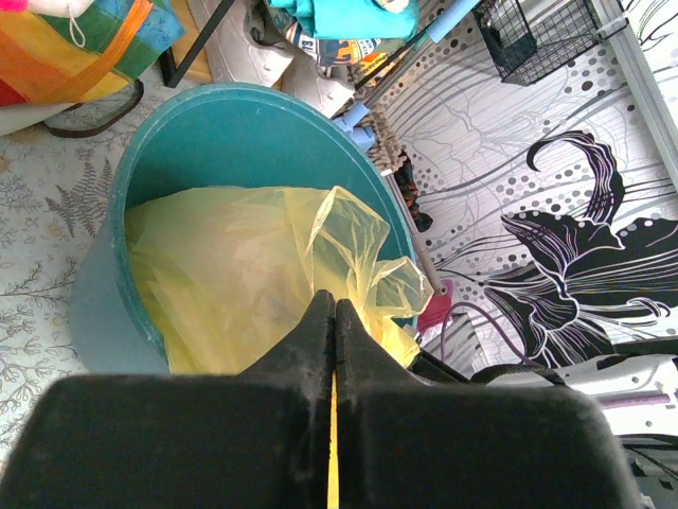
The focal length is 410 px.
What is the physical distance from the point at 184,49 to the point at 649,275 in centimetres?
80.8

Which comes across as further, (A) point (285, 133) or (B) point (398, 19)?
(B) point (398, 19)

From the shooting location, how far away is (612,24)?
2.032ft

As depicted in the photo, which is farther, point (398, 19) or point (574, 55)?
point (574, 55)

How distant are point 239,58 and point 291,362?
55.9cm

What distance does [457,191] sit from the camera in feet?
2.89

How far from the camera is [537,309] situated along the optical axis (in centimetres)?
82.4

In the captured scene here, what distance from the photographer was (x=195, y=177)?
359 millimetres

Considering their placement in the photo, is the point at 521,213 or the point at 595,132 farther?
the point at 521,213

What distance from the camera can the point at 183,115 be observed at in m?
0.27

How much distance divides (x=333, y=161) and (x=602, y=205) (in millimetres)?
571

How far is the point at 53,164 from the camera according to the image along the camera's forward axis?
1.460 feet

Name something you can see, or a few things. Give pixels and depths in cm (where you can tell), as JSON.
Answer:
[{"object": "bin", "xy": [227, 132], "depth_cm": 32.5}, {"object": "bag", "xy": [244, 277]}]

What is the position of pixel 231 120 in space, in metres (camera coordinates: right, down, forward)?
(-0.082, -0.108, 0.315)

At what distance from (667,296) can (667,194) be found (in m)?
0.17

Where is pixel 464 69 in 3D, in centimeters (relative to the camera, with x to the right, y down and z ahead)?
(24.9, -37.9, 81.1)

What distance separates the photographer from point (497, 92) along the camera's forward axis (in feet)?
2.56

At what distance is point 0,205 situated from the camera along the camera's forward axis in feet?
1.32
